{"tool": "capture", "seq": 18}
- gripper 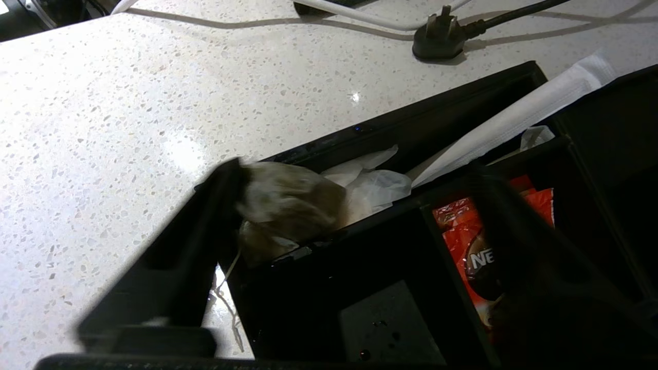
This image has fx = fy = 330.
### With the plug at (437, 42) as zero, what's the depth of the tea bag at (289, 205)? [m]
-0.141 metres

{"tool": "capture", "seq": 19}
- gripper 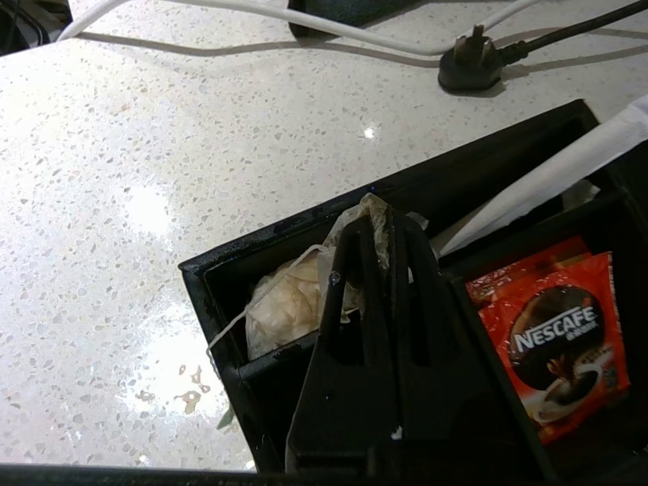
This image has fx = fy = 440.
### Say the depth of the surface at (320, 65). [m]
0.280 metres

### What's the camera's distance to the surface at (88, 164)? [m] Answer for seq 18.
0.222 metres

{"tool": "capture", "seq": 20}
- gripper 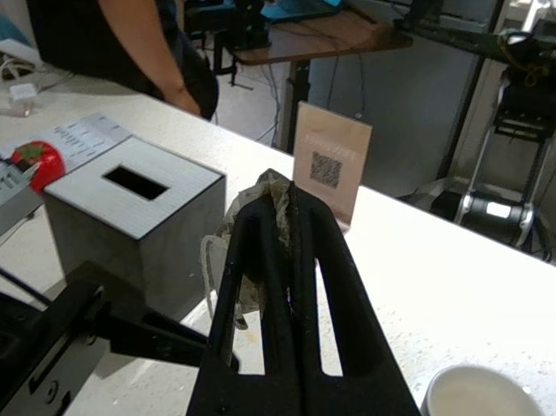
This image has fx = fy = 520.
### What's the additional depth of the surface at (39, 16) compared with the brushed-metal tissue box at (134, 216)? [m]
0.560 metres

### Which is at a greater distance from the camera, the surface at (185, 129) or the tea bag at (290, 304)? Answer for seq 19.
The surface at (185, 129)

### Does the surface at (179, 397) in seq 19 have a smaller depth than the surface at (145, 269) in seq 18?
No

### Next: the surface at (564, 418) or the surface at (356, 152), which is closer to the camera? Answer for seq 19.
The surface at (564, 418)

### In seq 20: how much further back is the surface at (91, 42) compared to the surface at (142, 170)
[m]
0.489 metres

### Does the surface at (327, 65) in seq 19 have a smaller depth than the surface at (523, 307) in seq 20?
Yes

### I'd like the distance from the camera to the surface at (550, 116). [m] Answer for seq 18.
0.151 metres

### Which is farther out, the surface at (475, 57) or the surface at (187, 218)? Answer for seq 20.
The surface at (475, 57)

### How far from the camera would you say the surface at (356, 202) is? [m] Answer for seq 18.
0.139 metres

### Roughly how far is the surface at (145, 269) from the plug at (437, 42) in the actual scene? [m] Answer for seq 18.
0.256 metres

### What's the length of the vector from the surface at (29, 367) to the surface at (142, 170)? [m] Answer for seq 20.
0.365 metres

